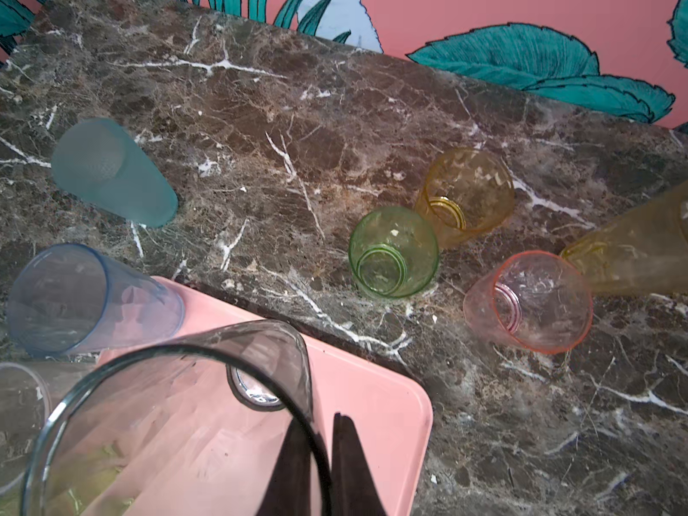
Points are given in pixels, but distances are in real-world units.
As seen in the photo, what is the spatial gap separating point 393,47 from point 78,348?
1.674 feet

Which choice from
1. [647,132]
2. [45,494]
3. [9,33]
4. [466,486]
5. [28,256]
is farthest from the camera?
[9,33]

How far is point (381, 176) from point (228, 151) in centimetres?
21.7

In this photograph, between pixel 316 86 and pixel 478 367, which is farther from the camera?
pixel 316 86

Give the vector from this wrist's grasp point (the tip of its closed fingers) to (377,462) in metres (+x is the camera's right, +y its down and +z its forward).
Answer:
(0.045, 0.152, 0.219)

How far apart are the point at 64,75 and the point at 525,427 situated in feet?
2.56

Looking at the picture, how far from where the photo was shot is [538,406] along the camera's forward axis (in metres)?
0.33

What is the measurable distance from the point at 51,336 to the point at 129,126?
0.32 m

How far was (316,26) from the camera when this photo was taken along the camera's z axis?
45.1 cm

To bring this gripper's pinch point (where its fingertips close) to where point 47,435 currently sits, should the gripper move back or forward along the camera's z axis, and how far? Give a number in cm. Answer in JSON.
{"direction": "back", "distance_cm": 2.1}

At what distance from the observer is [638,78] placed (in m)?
0.40

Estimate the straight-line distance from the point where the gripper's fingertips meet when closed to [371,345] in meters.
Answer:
0.26

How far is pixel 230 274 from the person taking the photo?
35.8 cm

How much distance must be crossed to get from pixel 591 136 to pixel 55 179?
2.066 feet

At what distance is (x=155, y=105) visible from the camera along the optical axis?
41.6cm

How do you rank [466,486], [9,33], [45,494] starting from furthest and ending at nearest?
1. [9,33]
2. [466,486]
3. [45,494]

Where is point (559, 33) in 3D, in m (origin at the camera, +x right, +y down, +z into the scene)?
(0.252, -0.248, 0.377)

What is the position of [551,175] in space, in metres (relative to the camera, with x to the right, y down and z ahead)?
(0.263, -0.099, 0.401)

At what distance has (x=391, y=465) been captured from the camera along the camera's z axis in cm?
31.1

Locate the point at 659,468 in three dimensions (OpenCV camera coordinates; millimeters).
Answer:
(322, 202, 323)

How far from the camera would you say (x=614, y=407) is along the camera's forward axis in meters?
0.34

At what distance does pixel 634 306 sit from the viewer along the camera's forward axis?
36.4cm

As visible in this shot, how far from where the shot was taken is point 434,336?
1.141 feet

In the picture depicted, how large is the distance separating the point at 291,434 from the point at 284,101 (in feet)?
1.42

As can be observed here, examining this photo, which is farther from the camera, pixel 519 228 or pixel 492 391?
pixel 519 228

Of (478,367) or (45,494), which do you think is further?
(478,367)

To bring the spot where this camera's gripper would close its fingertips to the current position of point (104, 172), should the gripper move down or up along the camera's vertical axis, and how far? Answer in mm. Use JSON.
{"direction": "up", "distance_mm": 131}
